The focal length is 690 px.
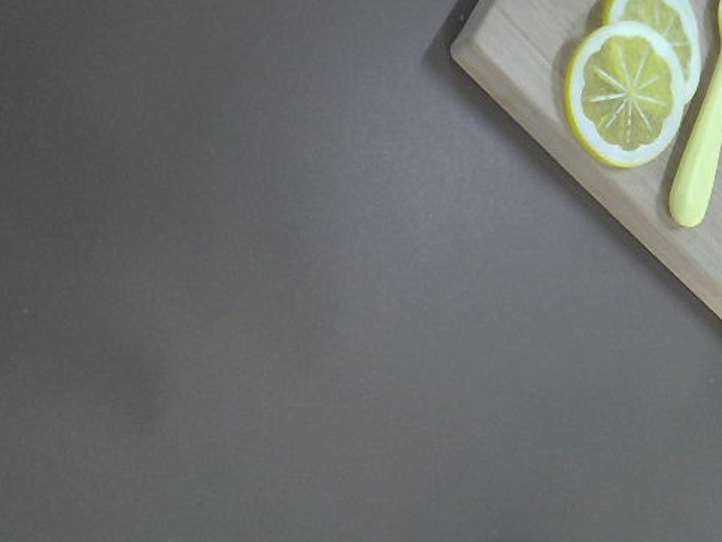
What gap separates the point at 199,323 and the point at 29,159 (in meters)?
0.070

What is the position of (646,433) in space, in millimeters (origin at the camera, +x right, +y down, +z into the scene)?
(132, 75, 316)

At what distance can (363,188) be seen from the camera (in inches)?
10.14

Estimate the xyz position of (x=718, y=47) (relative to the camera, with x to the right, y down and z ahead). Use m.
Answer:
(0.171, -0.107, 0.328)

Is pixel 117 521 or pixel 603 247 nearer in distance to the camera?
pixel 117 521

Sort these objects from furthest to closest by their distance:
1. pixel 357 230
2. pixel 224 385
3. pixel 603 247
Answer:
1. pixel 603 247
2. pixel 357 230
3. pixel 224 385

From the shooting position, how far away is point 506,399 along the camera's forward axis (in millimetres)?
281

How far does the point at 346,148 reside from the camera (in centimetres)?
25.6

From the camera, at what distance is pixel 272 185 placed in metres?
0.242

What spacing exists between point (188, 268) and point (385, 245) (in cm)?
7.4

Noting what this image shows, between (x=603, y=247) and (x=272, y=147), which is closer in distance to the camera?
(x=272, y=147)

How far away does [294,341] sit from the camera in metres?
0.241

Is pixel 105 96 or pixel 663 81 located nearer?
pixel 105 96

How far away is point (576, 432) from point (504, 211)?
0.101 m

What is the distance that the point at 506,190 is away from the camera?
28.8 cm

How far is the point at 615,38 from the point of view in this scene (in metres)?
0.279

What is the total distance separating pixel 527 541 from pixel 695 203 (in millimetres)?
163

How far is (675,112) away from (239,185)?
18.9 cm

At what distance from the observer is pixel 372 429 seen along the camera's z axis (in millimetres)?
252

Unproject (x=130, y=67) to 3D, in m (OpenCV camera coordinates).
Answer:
(-0.073, -0.064, 0.223)

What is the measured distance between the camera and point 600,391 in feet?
0.998

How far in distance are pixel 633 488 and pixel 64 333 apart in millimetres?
247

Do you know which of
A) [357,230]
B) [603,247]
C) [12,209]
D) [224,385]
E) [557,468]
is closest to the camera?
[12,209]
